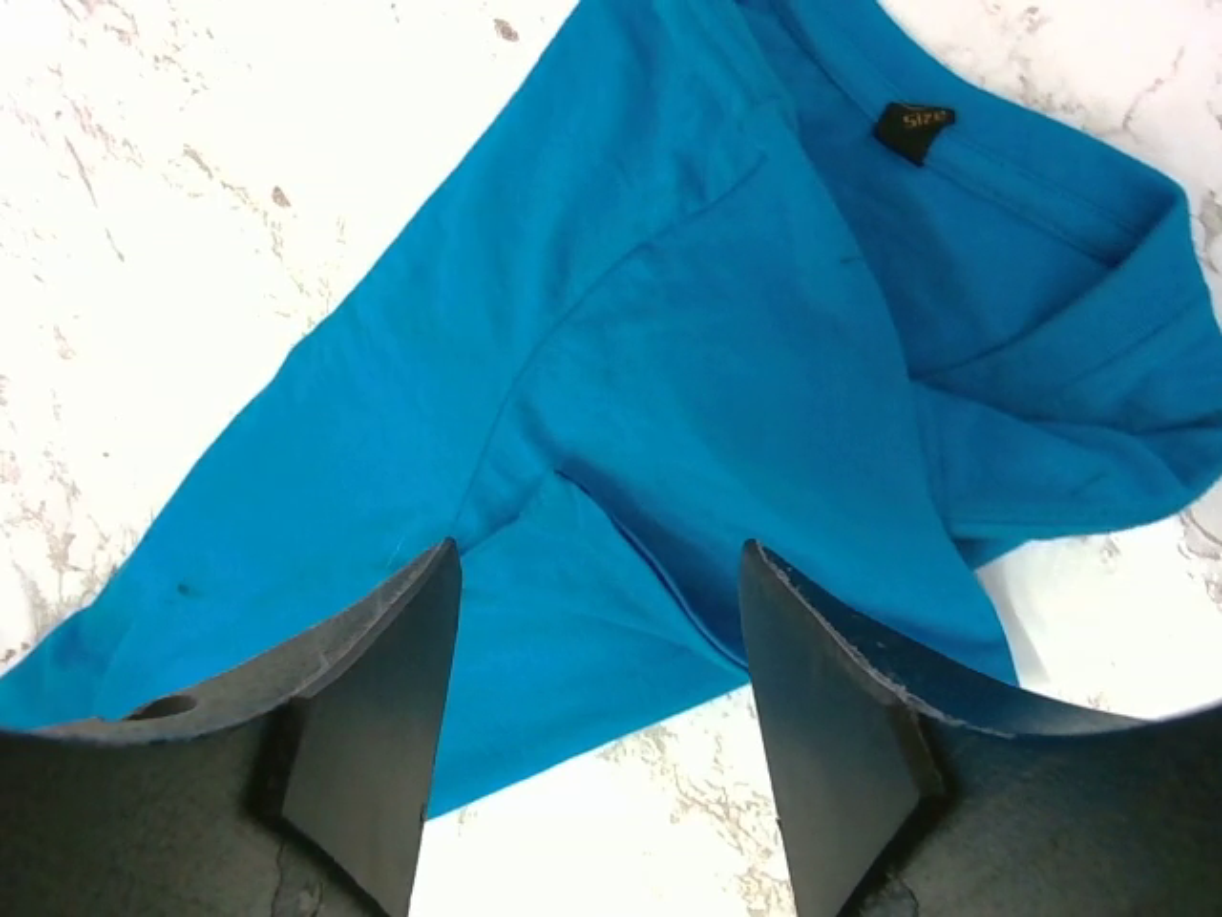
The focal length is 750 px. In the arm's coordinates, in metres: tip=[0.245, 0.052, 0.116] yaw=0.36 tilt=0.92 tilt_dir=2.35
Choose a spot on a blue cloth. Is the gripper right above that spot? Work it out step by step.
Blue cloth: at (684, 323)
Spot straight below the gripper: (736, 515)
Offset right in the picture ≈ -0.016 m
Offset up in the picture ≈ 0.059 m
Picture right, in the arm's axes = (cos(yaw), sin(yaw)) = (cos(0.36), sin(0.36)) = (0.936, 0.352)
Picture up, in the arm's axes = (-sin(yaw), cos(yaw)) = (-0.352, 0.936)
Move = offset right × picture right + offset up × picture up = -0.016 × (0.936, 0.352) + 0.059 × (-0.352, 0.936) = (-0.036, 0.050) m
New position = tip + move = (0.245, 0.052) + (-0.036, 0.050) = (0.209, 0.102) m
Distance to move = √((-0.036)² + 0.050²) = 0.062 m
Lined up (within 0.02 m)? 0.062 ≥ 0.02, so no
